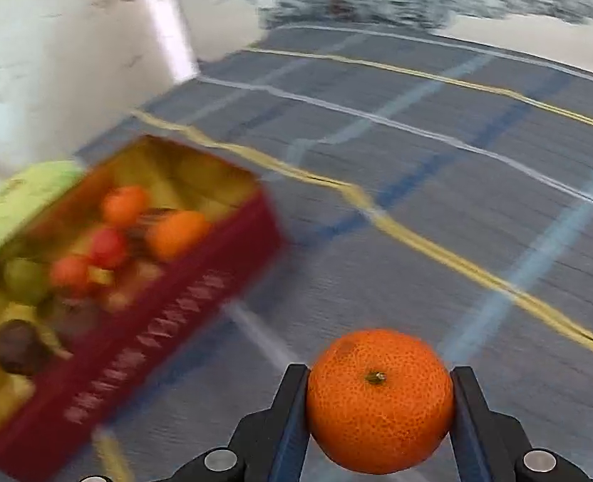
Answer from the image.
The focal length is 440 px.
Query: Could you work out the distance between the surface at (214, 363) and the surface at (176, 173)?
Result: 19.4 cm
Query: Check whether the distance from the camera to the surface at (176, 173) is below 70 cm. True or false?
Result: true
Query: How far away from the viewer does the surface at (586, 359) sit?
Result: 16.9 cm
